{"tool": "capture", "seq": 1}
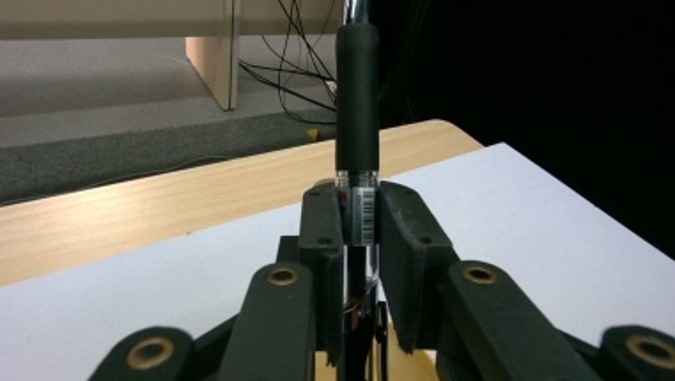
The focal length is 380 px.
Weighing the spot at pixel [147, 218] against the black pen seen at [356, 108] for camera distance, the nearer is the black pen seen at [356, 108].
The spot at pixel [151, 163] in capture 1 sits 4.4 ft from the camera.
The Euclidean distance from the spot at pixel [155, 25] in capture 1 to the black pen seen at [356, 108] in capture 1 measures 5.0 ft.
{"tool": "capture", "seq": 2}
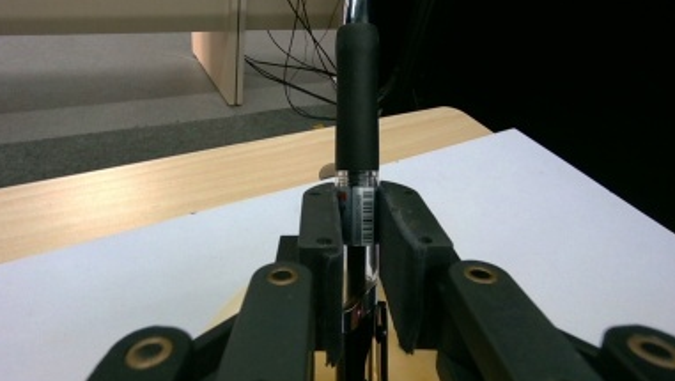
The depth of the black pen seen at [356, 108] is 0.3 ft.
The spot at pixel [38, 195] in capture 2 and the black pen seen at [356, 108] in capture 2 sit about 1.0 ft from each other.
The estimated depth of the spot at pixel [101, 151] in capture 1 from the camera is 4.3 ft.
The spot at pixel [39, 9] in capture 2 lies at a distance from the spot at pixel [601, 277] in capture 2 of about 5.2 ft.
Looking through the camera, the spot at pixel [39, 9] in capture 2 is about 3.8 ft away.
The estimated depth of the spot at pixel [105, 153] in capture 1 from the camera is 4.3 ft.
